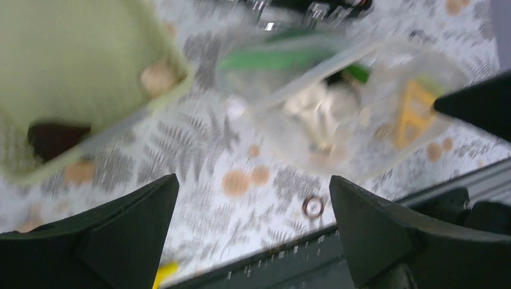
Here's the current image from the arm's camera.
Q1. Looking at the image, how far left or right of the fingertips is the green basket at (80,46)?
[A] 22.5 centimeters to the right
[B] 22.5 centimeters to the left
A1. B

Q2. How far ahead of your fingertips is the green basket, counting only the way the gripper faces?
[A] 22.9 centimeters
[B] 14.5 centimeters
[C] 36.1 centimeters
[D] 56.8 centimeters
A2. A

